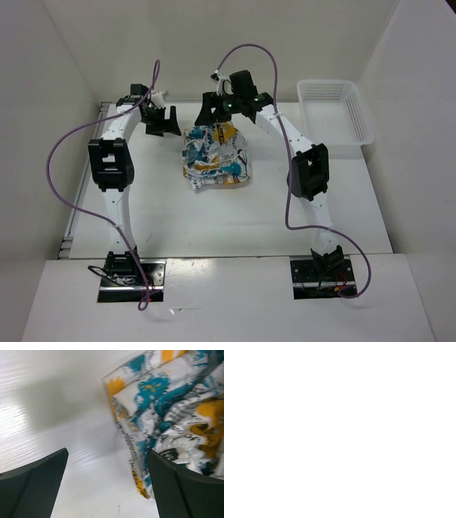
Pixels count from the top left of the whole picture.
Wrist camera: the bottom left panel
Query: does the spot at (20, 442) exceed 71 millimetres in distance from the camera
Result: Yes
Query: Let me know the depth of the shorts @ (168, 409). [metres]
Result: Approximately 0.205 metres
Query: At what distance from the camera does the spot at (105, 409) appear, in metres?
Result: Approximately 0.195 metres
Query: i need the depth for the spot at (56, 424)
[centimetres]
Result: Approximately 17.6 centimetres
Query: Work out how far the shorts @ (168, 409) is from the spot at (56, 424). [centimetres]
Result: Approximately 16.0 centimetres
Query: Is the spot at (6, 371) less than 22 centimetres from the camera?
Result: Yes
